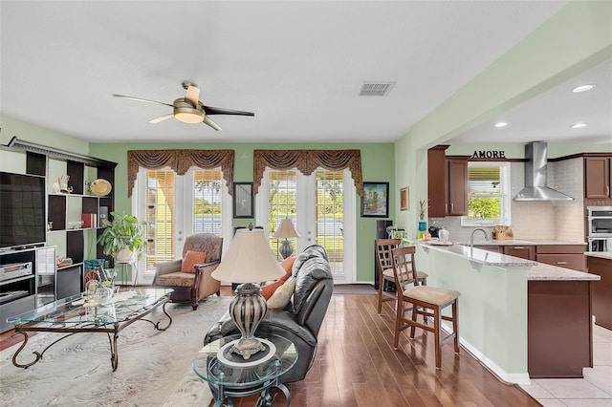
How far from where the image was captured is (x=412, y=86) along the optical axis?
3.14 m

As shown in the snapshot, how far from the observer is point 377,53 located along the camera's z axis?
248 centimetres

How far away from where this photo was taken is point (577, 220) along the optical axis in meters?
5.14

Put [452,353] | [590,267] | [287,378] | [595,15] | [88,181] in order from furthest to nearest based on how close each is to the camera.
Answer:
[88,181]
[590,267]
[452,353]
[287,378]
[595,15]

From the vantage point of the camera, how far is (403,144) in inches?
207

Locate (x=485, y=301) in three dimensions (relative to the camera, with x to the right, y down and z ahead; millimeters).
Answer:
(1675, 916, 2875)

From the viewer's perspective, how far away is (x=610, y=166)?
16.4ft

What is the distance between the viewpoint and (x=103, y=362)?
2.84 meters

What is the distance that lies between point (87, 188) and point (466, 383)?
6.20m

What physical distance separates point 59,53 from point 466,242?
5.99 metres

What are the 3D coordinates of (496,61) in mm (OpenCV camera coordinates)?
(1598, -1190, 2578)

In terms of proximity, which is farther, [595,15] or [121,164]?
[121,164]

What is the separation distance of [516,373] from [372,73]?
2.85 metres

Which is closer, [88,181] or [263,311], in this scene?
[263,311]

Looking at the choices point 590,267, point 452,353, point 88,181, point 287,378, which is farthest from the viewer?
point 88,181

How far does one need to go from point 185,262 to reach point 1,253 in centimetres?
206

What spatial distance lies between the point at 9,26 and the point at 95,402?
275 centimetres

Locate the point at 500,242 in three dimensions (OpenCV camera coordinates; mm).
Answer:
(3179, 633, 5027)

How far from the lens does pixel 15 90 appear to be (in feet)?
10.6

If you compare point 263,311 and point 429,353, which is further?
point 429,353

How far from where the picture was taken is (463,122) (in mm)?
3154

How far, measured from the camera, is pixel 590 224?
496 cm

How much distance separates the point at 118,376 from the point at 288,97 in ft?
10.3
